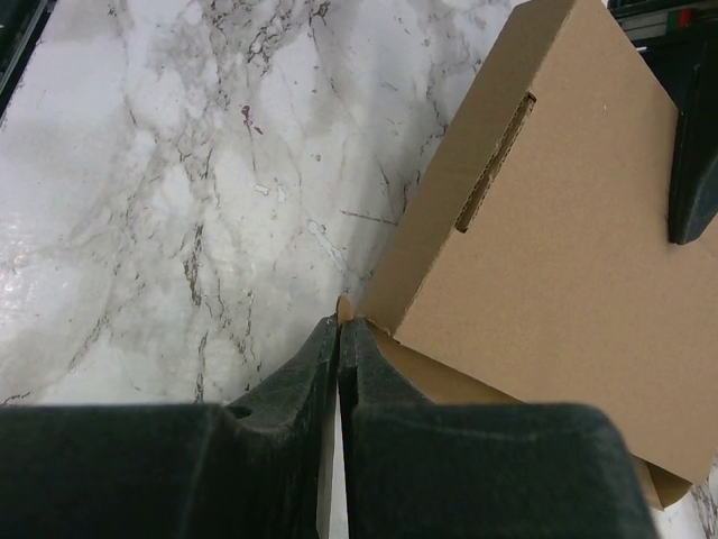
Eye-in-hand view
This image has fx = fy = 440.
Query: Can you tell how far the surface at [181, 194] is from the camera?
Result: About 162 millimeters.
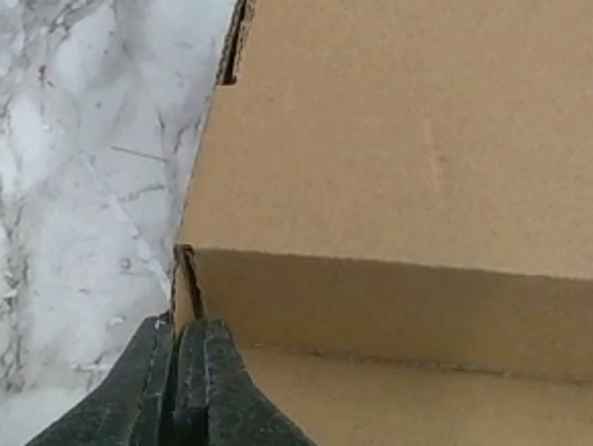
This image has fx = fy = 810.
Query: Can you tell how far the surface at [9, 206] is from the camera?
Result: About 383 millimeters.
